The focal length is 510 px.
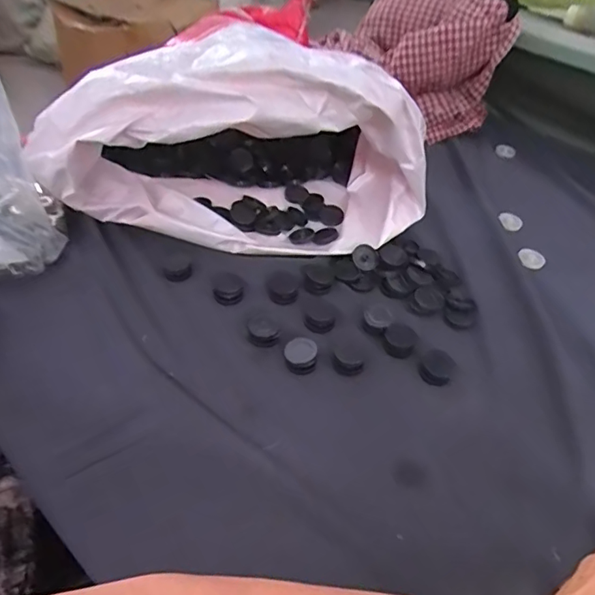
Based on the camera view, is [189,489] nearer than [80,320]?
Yes

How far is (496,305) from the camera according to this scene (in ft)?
1.982

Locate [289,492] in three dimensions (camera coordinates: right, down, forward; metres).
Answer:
(-0.006, 0.160, 0.421)

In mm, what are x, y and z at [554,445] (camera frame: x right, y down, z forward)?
(241, 139, 480)

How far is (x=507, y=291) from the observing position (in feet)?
2.043

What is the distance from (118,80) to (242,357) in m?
0.313

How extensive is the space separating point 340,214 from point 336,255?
90 millimetres

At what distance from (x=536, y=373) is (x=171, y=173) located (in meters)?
0.514

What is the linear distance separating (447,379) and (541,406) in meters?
0.094

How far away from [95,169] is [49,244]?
0.341ft

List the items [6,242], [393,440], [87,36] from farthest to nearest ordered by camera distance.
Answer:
[87,36], [6,242], [393,440]

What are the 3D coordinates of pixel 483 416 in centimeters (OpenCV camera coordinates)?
(17.8, 11.4, 49.1)

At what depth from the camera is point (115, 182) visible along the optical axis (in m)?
0.584

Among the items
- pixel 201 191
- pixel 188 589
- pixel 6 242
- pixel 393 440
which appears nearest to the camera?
pixel 188 589

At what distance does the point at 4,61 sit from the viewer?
1929 mm

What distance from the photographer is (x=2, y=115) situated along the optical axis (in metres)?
0.506

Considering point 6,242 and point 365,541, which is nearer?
point 365,541

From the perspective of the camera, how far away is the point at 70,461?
420 mm

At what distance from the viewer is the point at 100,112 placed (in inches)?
21.02

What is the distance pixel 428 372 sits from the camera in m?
0.520

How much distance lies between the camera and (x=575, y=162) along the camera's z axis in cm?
96.4

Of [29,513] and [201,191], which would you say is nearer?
[29,513]

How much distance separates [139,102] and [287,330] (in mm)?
282
